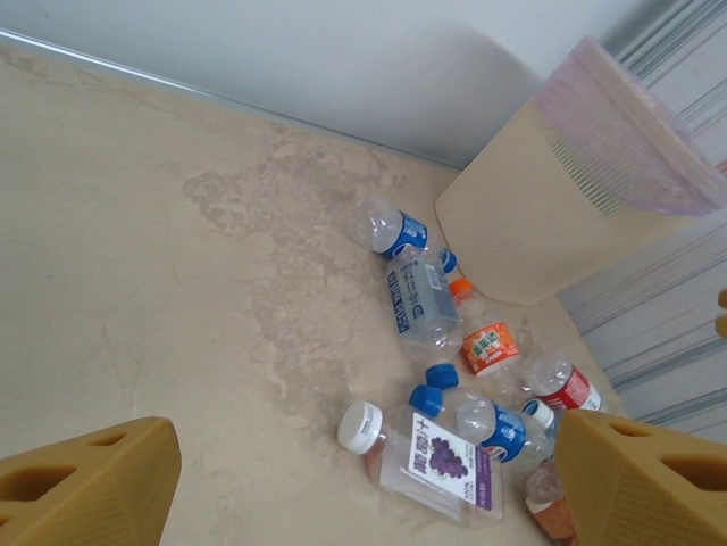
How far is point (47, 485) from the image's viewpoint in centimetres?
7.2

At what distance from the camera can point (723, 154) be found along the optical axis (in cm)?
69.6

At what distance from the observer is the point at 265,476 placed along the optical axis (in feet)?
1.052

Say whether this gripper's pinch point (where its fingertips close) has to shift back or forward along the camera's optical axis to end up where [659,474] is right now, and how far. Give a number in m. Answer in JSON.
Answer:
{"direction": "back", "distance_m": 0.030}

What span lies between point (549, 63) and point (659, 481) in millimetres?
918

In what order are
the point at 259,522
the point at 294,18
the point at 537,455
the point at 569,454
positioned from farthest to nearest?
the point at 294,18, the point at 537,455, the point at 259,522, the point at 569,454

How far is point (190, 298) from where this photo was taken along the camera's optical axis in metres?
0.365

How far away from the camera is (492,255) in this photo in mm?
613

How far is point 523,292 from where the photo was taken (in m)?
0.650

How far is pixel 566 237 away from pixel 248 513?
468 mm

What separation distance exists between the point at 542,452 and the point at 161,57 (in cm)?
64.6

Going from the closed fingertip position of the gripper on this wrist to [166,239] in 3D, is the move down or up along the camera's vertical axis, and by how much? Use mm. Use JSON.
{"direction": "up", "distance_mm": 61}

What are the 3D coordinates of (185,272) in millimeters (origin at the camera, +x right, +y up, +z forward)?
(-148, -2, 377)

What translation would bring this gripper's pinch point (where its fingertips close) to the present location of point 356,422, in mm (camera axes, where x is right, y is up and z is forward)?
(-3, -88, 260)

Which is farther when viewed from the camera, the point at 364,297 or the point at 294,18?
the point at 294,18

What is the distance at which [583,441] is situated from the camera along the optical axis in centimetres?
8.2

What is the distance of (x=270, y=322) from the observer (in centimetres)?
40.0

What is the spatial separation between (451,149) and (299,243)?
0.576 m

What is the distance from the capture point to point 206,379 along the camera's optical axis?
0.335m

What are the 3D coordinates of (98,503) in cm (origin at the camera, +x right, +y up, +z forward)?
(-4.0, -3.6, 6.8)

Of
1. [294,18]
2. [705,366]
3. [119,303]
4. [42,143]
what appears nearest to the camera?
[119,303]

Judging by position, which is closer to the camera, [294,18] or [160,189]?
[160,189]

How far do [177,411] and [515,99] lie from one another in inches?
32.96

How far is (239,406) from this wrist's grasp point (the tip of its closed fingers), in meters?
0.271

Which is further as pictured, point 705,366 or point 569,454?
point 705,366

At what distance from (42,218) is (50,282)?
5.6 centimetres

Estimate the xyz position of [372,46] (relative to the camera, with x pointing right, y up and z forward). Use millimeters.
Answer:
(20, 335, 660)
